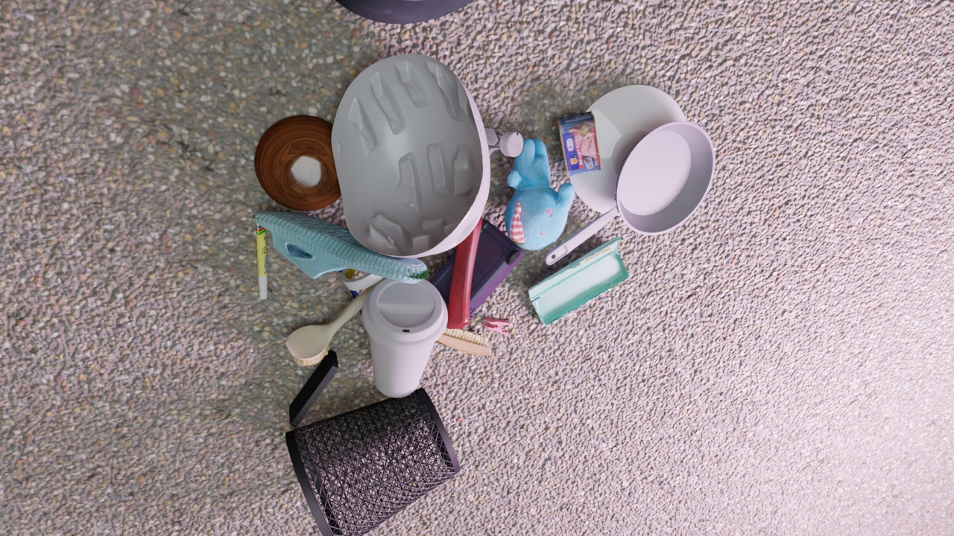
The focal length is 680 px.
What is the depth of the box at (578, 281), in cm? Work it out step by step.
Opposite edges: (534, 310), (621, 258)
Real size across the view: about 18.2 cm
Apparent size = sqrt((621 - 534)^2 + (310 - 258)^2) = 101 px
Distance = focal length * real size / apparent size = 680 * 18.2 / 101 = 122.5 cm
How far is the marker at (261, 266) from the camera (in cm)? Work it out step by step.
Opposite edges: (260, 225), (263, 299)
Real size across the view: about 11.7 cm
Apparent size = sqrt((263 - 260)^2 + (299 - 225)^2) = 74 px
Distance = focal length * real size / apparent size = 680 * 11.7 / 74 = 107.5 cm
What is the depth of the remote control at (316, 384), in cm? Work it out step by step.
Opposite edges: (336, 355), (289, 421)
Real size across the view: about 13.8 cm
Apparent size = sqrt((336 - 289)^2 + (421 - 355)^2) = 81 px
Distance = focal length * real size / apparent size = 680 * 13.8 / 81 = 115.9 cm
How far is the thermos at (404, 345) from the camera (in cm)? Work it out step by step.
Opposite edges: (403, 282), (403, 397)
Real size across the view: about 18.7 cm
Apparent size = 397 - 282 = 115 px
Distance = focal length * real size / apparent size = 680 * 18.7 / 115 = 110.6 cm
